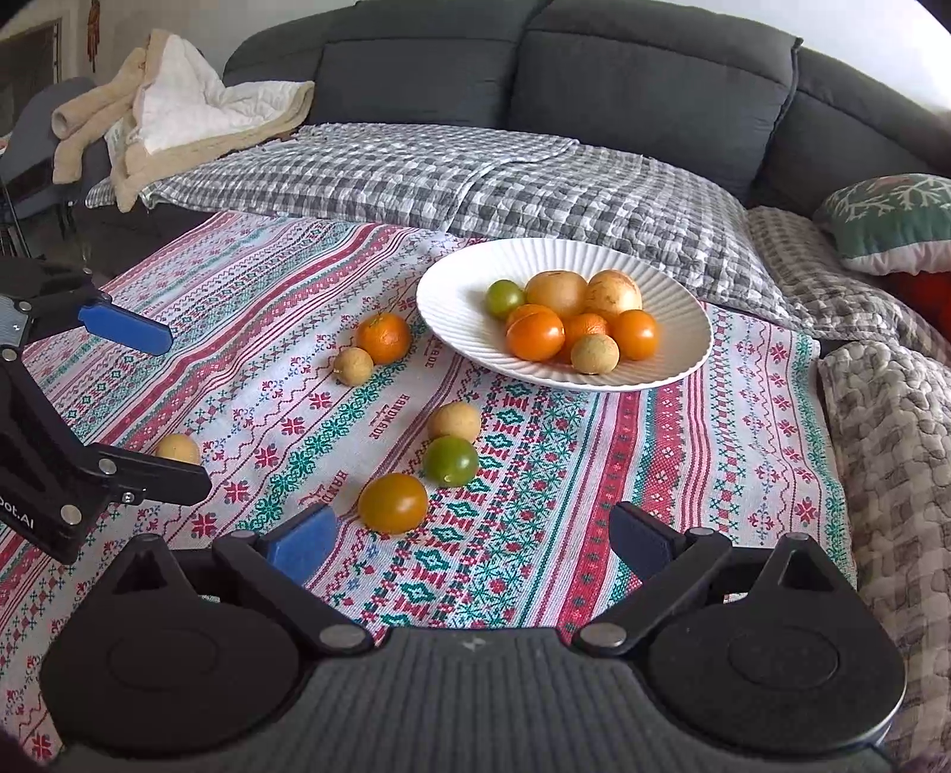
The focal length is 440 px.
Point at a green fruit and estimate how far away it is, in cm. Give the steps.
Position in the image: (451, 461)
Edges: (425, 453), (477, 471)
Span in pixels = sqrt((477 - 425)**2 + (471 - 453)**2) = 55 px
True span ~ 2.8 cm
Depth = focal length * true span / span in pixels = 440 * 2.8 / 55 = 22.4 cm
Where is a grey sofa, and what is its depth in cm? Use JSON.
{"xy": [535, 78], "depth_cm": 76.6}
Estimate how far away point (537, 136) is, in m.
0.774
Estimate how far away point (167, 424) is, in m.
0.246
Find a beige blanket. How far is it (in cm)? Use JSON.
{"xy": [178, 119], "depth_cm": 81.4}
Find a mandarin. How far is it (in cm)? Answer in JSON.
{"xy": [383, 337], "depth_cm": 28.8}
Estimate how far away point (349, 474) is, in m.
0.231
